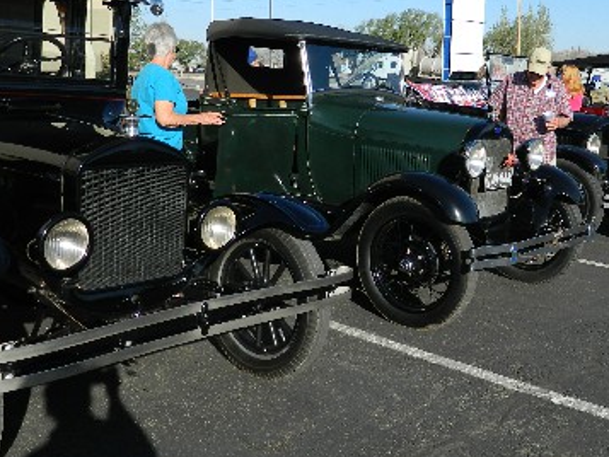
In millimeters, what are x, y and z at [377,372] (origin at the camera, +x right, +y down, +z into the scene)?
(383, 742, 3902)

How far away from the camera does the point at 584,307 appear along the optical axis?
5.04 m

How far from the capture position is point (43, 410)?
137 inches

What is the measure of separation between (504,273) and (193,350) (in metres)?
2.71

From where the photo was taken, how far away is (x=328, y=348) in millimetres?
4228

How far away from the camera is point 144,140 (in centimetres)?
330

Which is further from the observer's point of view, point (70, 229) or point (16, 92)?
point (16, 92)

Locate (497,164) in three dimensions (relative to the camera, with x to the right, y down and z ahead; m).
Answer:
(1.32, -0.44, 5.03)

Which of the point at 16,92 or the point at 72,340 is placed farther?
the point at 16,92

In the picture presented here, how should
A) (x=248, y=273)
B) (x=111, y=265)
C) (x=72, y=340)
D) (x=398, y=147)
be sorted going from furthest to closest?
(x=398, y=147) > (x=248, y=273) > (x=111, y=265) > (x=72, y=340)

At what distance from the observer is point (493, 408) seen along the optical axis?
3.50m

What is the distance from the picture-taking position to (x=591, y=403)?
3.54m

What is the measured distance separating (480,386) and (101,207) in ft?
6.61

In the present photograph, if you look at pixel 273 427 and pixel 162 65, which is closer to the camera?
pixel 273 427

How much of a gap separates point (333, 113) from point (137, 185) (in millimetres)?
2198

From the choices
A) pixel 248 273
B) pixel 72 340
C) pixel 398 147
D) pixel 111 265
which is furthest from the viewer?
pixel 398 147

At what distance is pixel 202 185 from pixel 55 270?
116 cm

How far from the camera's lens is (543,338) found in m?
4.43

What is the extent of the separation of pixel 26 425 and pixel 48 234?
3.02 feet

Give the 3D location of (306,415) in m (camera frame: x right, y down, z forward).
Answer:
(0.01, 0.84, 3.43)

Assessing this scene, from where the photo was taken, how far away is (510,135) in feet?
17.0

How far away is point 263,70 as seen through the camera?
5537mm

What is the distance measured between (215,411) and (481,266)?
68.4 inches
